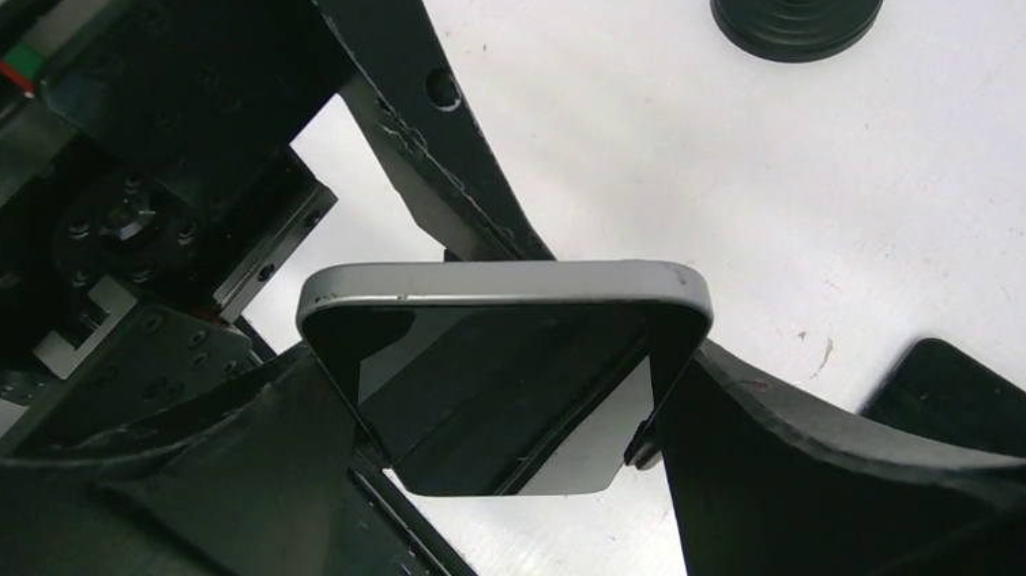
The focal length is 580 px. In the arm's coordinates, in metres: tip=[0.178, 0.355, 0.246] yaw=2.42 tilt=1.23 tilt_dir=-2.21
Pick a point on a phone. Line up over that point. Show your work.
Phone: at (480, 354)
Where the gripper would land: (498, 320)
Offset right in the picture ≈ 0.005 m (measured in the arm's xy plane; from this camera angle, the point appears left of the landing spot)
Offset up in the picture ≈ -0.015 m
Picture right, in the arm's axes = (cos(yaw), sin(yaw)) = (cos(2.42), sin(2.42)) = (-0.751, 0.661)
Picture up, in the arm's axes = (-sin(yaw), cos(yaw)) = (-0.661, -0.751)
Move = offset right · picture right + offset up · picture up = 0.005 · (-0.751, 0.661) + (-0.015) · (-0.661, -0.751) = (0.006, 0.015) m
Target = tip + move = (0.178, 0.355) + (0.006, 0.015) = (0.184, 0.370) m
Length of the move = √(0.006² + 0.015²) = 0.016 m
Lined up to begin with (within 0.02 m)? 0.016 < 0.02, so yes
